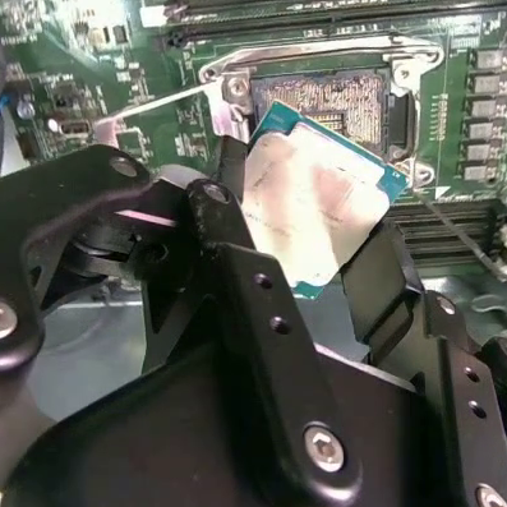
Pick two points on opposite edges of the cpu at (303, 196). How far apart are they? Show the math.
True size ≈ 4.4 cm
Edges: (249, 152), (361, 243)
Size in pixels = √((361 − 249)² + (243 − 152)²) = 144 px
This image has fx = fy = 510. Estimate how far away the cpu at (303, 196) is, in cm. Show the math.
Distance = focal length × true size ÷ size in pixels = 510 × 4.4 ÷ 144 = 15.6 cm
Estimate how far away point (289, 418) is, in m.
0.065
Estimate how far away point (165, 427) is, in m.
0.065
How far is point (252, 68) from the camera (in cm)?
21.5
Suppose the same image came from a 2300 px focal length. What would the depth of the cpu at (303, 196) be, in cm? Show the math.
Distance = focal length × true size ÷ size in pixels = 2300 × 4.4 ÷ 144 = 70.3 cm
